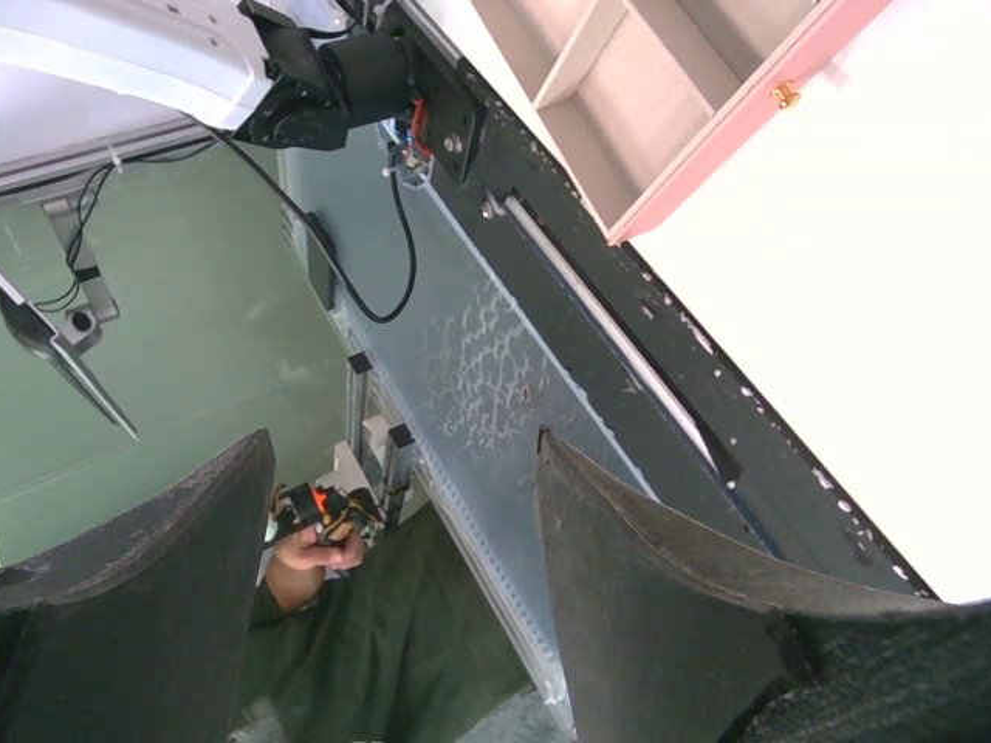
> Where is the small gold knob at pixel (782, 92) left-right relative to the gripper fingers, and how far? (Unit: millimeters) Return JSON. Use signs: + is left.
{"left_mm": -140}
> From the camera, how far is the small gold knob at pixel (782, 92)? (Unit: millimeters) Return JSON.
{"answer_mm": 243}
